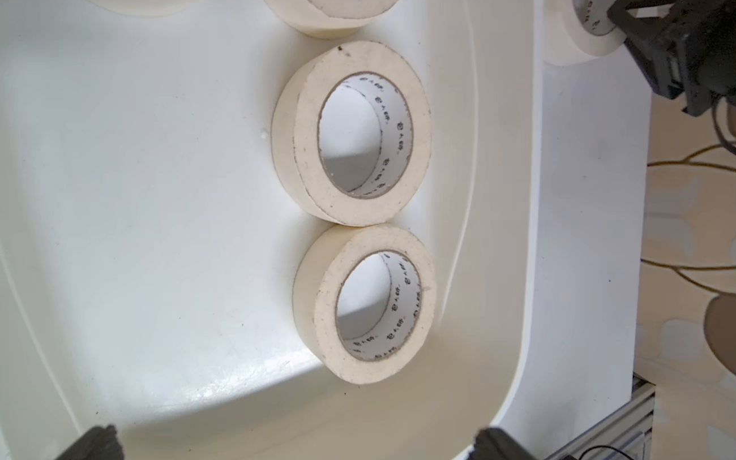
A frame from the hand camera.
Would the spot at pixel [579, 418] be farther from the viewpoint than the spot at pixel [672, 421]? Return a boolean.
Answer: false
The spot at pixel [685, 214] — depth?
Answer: 61.4 centimetres
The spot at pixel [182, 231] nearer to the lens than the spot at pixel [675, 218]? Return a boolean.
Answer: true
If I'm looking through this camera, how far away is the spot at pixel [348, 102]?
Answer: 29.2 centimetres
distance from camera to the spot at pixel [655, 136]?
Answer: 61.9 centimetres
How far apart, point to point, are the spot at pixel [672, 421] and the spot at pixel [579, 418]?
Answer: 21.3 centimetres
